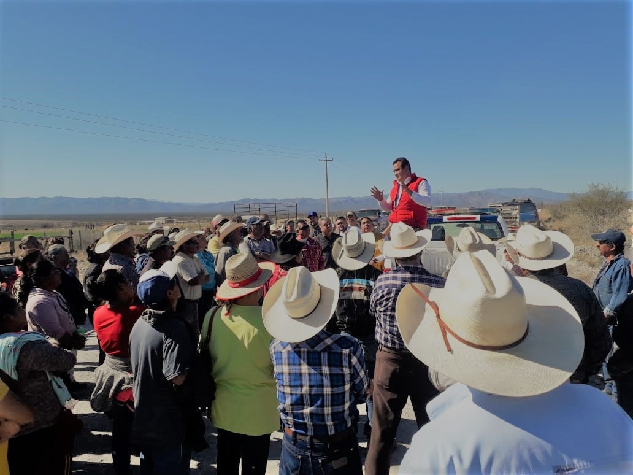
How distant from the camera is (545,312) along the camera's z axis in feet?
5.01

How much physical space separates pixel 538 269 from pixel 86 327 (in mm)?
8685

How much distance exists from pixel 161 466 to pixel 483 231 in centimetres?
702

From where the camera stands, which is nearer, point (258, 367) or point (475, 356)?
point (475, 356)

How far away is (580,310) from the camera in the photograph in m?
2.95

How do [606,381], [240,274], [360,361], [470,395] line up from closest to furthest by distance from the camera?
[470,395]
[360,361]
[240,274]
[606,381]

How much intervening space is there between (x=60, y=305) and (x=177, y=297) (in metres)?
1.80

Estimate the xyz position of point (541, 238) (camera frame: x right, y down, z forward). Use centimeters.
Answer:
(205, 1, 346)

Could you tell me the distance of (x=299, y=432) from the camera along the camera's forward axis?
223 centimetres

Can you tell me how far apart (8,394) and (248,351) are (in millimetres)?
1424

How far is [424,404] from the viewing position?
320 cm

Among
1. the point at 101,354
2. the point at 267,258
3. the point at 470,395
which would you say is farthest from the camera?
the point at 267,258

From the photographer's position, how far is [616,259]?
4.34 metres

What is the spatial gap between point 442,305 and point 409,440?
3022 millimetres

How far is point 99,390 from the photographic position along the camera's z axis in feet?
10.2

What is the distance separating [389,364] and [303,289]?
1.21m

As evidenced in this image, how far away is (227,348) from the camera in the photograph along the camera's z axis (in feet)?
8.53

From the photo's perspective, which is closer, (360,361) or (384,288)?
(360,361)

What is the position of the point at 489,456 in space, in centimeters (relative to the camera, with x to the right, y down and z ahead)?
(53, 68, 117)

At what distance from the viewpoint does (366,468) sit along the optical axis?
3.05 meters

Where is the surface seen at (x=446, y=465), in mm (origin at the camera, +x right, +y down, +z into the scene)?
(403, 707, 1178)

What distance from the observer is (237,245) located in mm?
6672

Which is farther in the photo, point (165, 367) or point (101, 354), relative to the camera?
point (101, 354)
